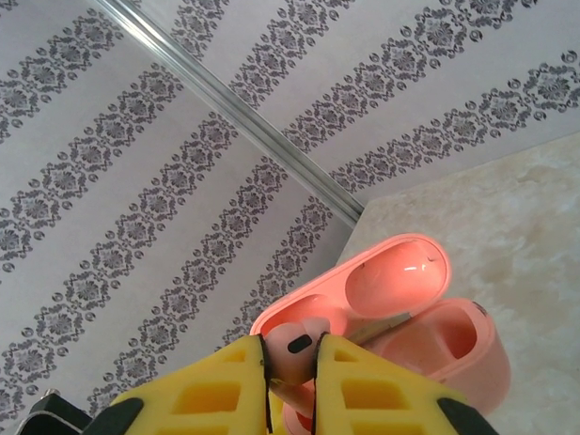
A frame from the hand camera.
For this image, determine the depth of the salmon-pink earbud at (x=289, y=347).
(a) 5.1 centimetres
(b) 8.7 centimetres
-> (b)
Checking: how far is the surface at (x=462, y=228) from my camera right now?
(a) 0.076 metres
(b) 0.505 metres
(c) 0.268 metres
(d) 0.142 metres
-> (b)
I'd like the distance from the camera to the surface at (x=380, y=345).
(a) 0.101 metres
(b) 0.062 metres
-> (a)
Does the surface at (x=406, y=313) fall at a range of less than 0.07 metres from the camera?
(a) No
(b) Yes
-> (a)
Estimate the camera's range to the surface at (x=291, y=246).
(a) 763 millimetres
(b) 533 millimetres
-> (a)
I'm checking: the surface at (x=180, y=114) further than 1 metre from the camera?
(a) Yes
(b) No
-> (b)
